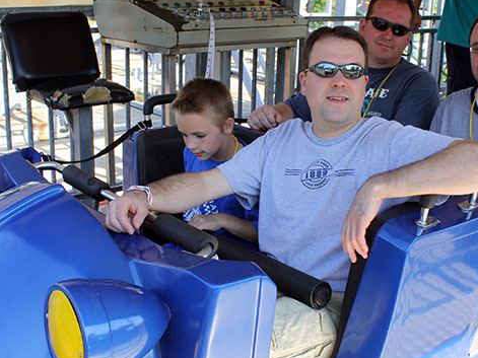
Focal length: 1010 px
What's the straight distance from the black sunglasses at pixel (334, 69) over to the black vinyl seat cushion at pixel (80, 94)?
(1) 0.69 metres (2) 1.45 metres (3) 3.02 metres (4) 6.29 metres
2
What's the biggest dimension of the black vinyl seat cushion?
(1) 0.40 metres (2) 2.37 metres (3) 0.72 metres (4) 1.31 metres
1
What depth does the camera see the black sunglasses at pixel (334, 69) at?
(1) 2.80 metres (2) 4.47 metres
1
